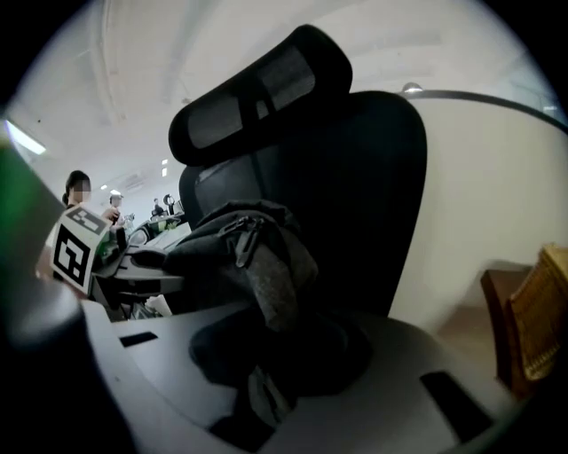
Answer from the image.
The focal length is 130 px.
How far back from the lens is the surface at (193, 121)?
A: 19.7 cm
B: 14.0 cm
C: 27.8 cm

A

